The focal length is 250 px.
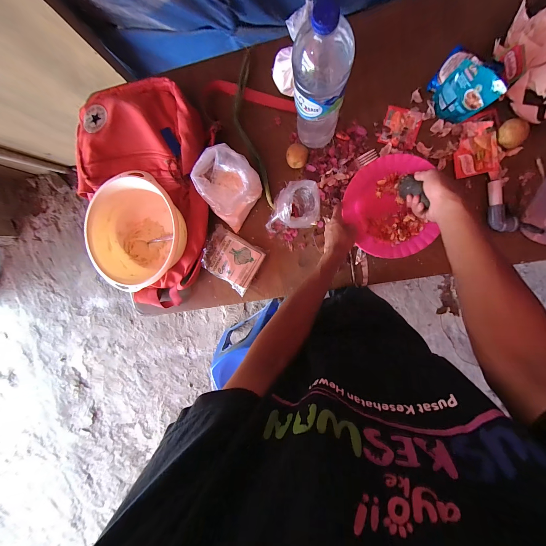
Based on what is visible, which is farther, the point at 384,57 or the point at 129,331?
the point at 129,331

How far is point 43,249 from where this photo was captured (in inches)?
65.68

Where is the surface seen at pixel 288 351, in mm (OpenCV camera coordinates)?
(21, 106, 335)

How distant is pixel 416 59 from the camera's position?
1.833 feet

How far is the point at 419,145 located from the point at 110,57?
0.985 metres

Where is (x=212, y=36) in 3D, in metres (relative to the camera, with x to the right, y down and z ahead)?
(-0.192, -0.751, 0.785)

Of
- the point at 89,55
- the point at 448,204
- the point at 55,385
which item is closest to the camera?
the point at 448,204

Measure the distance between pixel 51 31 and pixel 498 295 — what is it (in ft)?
3.946

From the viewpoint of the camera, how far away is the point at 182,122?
1.832ft

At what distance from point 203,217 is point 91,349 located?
1613 mm

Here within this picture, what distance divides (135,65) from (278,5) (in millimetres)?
576

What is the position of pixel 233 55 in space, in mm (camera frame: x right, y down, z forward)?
(-92, -510, 580)

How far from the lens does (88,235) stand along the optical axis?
58.0 centimetres

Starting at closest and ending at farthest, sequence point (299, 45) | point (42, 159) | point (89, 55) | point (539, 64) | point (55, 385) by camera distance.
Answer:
point (299, 45) → point (539, 64) → point (89, 55) → point (42, 159) → point (55, 385)

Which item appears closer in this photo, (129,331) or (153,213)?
(153,213)

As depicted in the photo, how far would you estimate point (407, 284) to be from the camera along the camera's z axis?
132.7 cm

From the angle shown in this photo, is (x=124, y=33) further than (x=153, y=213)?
Yes

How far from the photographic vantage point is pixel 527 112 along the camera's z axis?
0.518 metres

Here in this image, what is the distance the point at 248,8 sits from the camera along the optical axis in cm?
68.8

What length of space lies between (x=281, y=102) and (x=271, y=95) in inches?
1.07

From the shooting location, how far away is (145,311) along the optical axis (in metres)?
0.710

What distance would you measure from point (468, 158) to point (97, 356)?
2128mm

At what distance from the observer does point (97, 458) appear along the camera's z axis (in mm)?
1795
